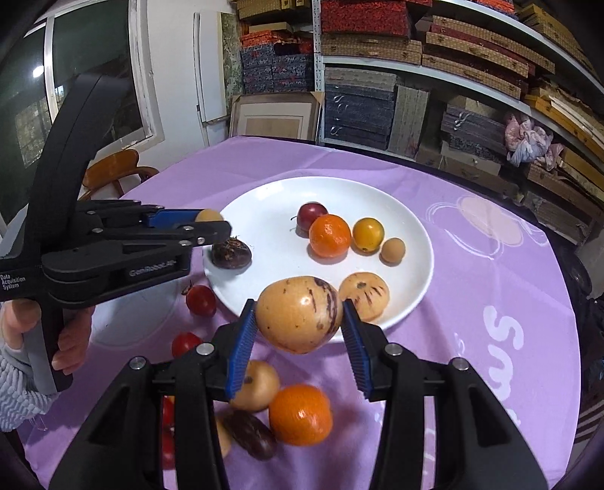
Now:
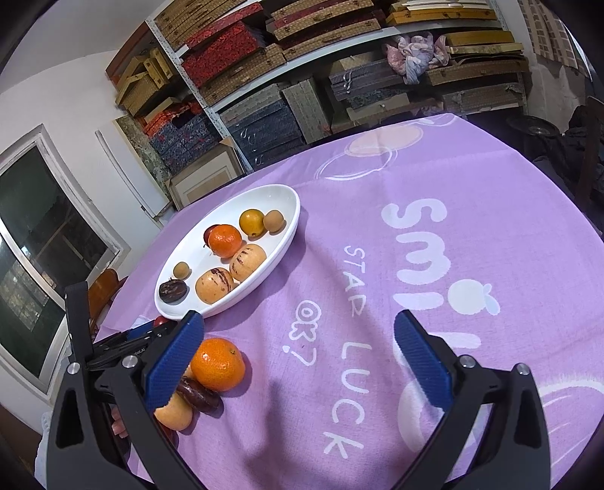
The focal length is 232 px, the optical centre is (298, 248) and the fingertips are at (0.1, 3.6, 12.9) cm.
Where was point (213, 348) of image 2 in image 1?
[321, 411]
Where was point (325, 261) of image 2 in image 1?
[440, 341]
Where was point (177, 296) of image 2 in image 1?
[236, 267]
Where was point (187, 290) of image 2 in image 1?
[249, 263]
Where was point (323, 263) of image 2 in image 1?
[436, 341]
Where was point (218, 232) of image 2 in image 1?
[330, 225]
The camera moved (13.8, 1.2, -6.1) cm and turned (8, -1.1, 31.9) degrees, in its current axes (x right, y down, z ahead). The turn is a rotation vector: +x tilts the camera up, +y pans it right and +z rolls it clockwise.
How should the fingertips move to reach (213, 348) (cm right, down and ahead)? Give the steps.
Same point in image 1: (321, 411)
Lens distortion: too large to triangulate
Depth by eye ~ 16.5 cm
Right of the camera ~ -6.8 cm
Down from the camera ~ 8.0 cm
From the fingertips = (right, down, depth) - fingertips = (-6.8, 8.0, 16.5) - (0.1, 3.6, 12.9) = (-6.9, 4.4, 3.6) cm
Between the fingers? no
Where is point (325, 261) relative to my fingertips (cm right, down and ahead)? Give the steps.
Same point in image 1: (440, 341)
Lens distortion: too large to triangulate
Depth by eye ~ 22.7 cm
Right of the camera = (x - centre x) * depth / focal length = (325 - 298) * 22.7 / 232 = 2.6 cm
Down from the camera = (y - centre y) * depth / focal length = (261 - 248) * 22.7 / 232 = 1.3 cm
From the fingertips = (right, down, depth) - fingertips = (2.6, 1.3, 22.7) - (0.1, 3.6, 12.9) = (2.5, -2.3, 9.8) cm
Between the fingers? no
